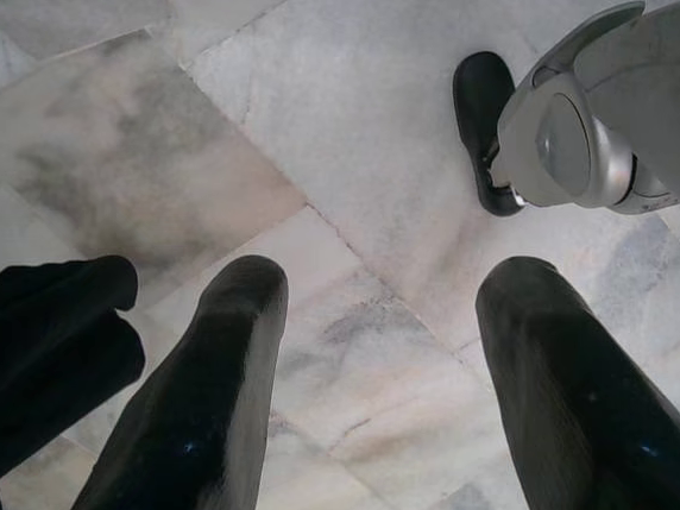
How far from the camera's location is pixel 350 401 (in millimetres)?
717

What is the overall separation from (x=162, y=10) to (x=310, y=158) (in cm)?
24.2

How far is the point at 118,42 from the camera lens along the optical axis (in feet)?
1.918

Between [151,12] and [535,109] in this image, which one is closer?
[535,109]

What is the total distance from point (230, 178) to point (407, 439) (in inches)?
18.38

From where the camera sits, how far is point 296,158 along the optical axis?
607 mm

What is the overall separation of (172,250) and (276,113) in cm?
23.9

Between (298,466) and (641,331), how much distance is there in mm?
551

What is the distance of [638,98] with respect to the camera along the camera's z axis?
0.198 meters

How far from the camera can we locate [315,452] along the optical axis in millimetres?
757

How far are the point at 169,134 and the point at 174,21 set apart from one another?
13.1 cm

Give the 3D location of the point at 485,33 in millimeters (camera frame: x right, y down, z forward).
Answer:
(164, -248, 540)

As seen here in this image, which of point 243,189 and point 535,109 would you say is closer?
point 535,109

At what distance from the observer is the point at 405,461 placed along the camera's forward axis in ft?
2.440

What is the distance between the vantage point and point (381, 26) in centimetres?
54.8

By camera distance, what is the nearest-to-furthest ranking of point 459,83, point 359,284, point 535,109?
point 535,109 → point 459,83 → point 359,284

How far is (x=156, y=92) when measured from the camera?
0.599 m

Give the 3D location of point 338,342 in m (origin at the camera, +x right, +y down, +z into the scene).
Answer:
(-0.002, 0.127, 0.686)

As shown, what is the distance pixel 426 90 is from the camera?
0.565m

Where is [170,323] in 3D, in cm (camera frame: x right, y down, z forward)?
(-25.0, 10.2, 70.7)

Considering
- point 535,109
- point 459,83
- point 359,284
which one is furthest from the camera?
point 359,284

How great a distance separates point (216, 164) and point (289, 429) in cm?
42.0
